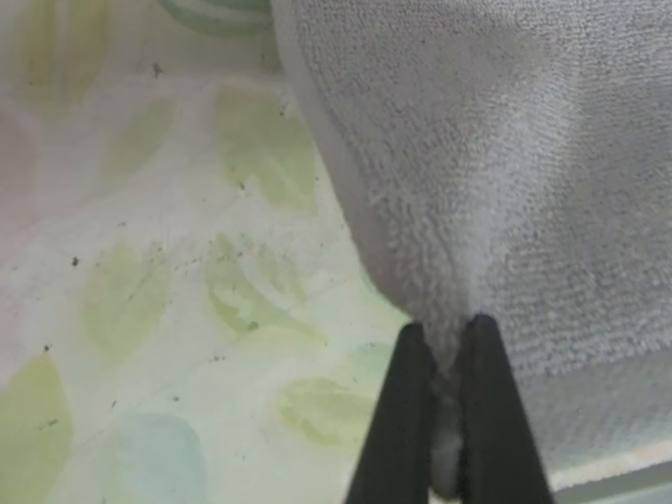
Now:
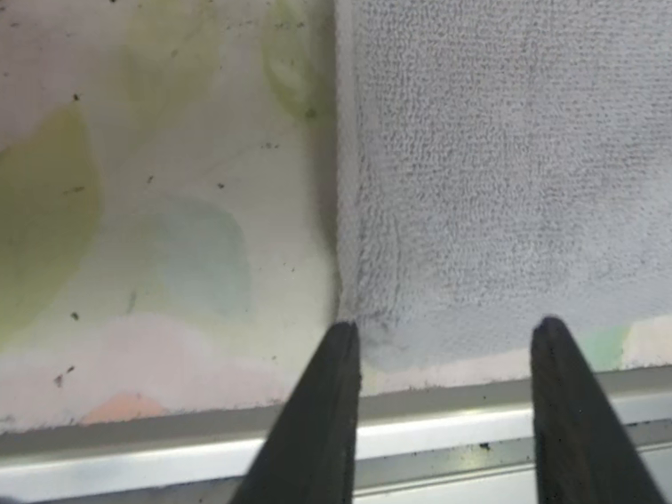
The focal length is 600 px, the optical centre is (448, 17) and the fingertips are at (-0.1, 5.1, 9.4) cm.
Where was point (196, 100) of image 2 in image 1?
[150, 331]
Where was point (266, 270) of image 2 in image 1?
[219, 461]
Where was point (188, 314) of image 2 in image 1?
out of view
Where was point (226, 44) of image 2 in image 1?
[175, 282]
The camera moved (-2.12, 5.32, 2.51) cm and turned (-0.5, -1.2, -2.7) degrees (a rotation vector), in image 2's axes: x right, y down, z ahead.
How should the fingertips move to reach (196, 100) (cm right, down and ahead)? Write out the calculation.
Same point in image 1: (150, 331)
Lens distortion: small, but non-square pixels can throw off triangulation
Depth ≈ 13.0 cm
Right of the camera = (x - centre x) × depth / focal length = (196 - 448) × 13.0 / 600 = -5.5 cm
Down from the camera = (y - centre y) × depth / focal length = (100 - 17) × 13.0 / 600 = 1.8 cm
Offset = (right, down, depth) - fingertips = (-5.5, 1.8, 13.0) - (-0.1, 5.1, 9.4) = (-5.4, -3.3, 3.6) cm
Between the fingers? no
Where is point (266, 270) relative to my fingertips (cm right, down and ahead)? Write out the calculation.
Same point in image 1: (219, 461)
Lens distortion: small, but non-square pixels can throw off triangulation
Depth ≈ 14.0 cm
Right of the camera ≈ -4.2 cm
Down from the camera ≈ 5.5 cm
Offset = (right, down, depth) - fingertips = (-4.2, 5.5, 14.0) - (-0.1, 5.1, 9.4) = (-4.1, 0.4, 4.6) cm
Between the fingers? no
